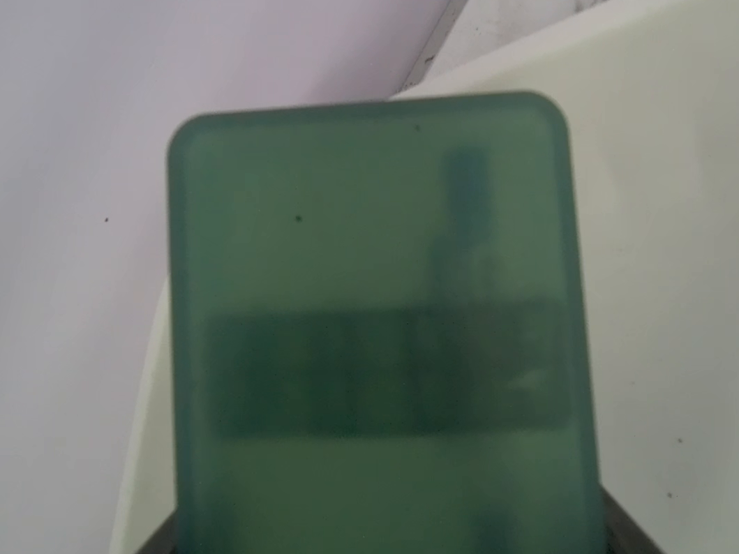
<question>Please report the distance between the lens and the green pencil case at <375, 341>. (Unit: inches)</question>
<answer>The green pencil case at <375, 341> sits about 2.7 in away.</answer>
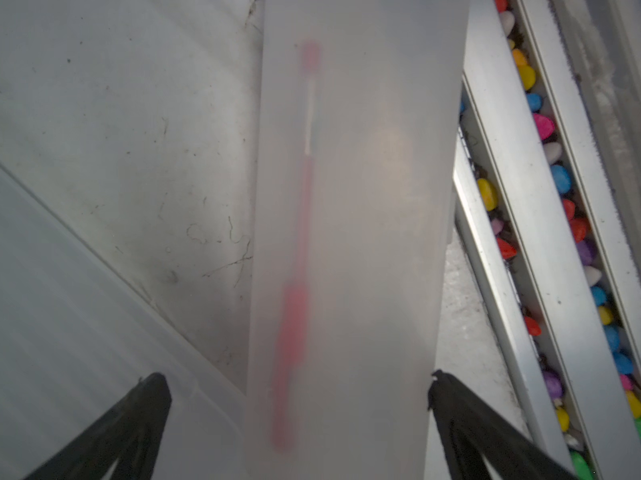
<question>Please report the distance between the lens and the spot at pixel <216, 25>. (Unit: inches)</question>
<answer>The spot at pixel <216, 25> sits about 4.5 in away.</answer>
